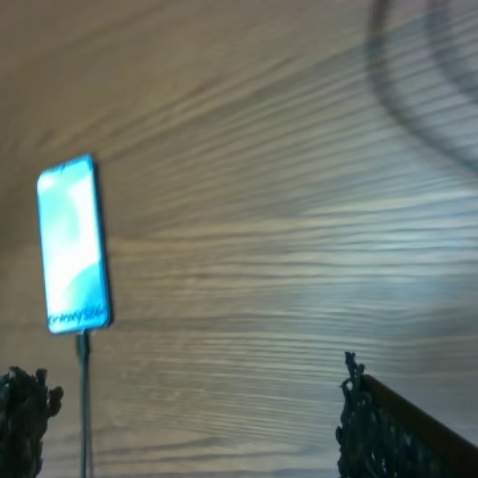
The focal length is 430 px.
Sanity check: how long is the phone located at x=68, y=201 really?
160 mm
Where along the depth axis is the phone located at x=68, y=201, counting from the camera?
409 mm
